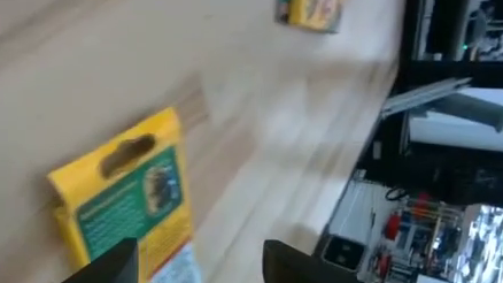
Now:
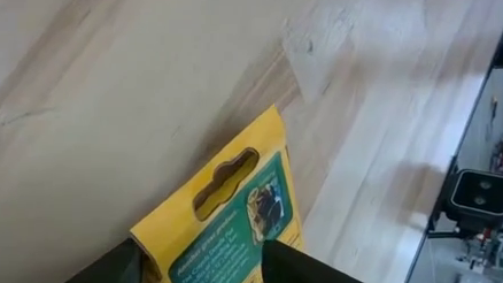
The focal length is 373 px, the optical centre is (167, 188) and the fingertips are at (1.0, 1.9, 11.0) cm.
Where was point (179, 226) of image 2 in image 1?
[86, 180]
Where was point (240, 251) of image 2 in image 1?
[136, 215]
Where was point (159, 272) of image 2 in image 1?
[67, 214]
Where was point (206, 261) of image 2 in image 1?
[106, 215]
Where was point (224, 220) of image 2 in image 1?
[125, 186]
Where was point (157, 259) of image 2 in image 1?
[68, 204]
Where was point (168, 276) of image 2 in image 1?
[73, 218]
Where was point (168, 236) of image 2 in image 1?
[76, 186]
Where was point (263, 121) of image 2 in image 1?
[164, 116]
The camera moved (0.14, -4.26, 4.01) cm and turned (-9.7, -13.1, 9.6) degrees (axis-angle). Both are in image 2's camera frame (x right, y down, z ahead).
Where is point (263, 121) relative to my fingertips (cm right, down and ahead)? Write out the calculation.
Match in image 1: (164, 116)
Lens distortion: small
Without the rotation = (164, 116) rotated by (9.7, 13.1, -9.6) degrees = (234, 39)
Parallax in y = 39 - 121 = -82 px
Pixels from centre = 39 - 188 = -149 px
Depth = (focal length * move down - pixels from centre * move ahead) / parallax = (373 * (-4.26) - (-149) * 4.01) / (-82) = (-1588.98 - (-597.49)) / (-82) = -991.49 / (-82) = 12.1 cm
Right of the camera = (x - centre x) * depth / focal length = (263 - 167) * 12.1 / 373 = 3.1 cm
Down from the camera = (y - centre y) * depth / focal length = (121 - 188) * 12.1 / 373 = -2.2 cm
Offset = (right, down, depth) - fingertips = (3.1, -2.2, 12.1) - (1.0, 1.9, 11.0) = (2.1, -4.1, 1.1) cm
Between the fingers? no
